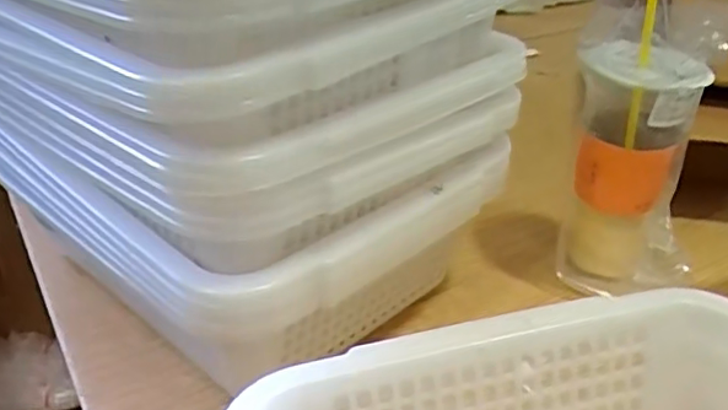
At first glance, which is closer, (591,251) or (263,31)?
(263,31)

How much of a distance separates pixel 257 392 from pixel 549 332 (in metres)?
0.14

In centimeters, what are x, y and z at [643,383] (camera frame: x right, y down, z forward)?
(14.7, 9.4, 35.5)

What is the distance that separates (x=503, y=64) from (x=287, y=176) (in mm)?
170

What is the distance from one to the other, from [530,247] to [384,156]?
277 millimetres

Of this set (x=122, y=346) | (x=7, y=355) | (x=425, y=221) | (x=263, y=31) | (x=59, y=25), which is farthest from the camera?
(x=7, y=355)

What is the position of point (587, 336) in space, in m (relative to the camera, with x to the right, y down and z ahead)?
(0.112, 0.066, 0.339)

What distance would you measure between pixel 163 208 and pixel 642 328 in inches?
9.63

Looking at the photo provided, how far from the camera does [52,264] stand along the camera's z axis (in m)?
0.58

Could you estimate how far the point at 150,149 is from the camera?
319 mm

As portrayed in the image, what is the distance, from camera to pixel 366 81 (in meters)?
0.35

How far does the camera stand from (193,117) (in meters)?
0.29

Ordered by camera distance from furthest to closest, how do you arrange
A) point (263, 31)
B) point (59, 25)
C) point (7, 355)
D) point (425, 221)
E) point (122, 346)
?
point (7, 355)
point (122, 346)
point (425, 221)
point (59, 25)
point (263, 31)

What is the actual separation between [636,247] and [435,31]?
11.19 inches

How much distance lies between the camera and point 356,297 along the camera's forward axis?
0.44m

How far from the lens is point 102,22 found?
295mm

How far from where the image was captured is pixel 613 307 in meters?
0.34

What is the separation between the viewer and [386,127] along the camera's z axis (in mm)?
348

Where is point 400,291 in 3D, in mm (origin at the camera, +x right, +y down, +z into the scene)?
(26, 61, 486)

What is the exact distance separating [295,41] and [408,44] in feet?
0.21

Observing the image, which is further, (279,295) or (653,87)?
(653,87)

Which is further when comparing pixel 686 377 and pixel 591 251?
pixel 591 251

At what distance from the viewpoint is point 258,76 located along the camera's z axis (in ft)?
0.95
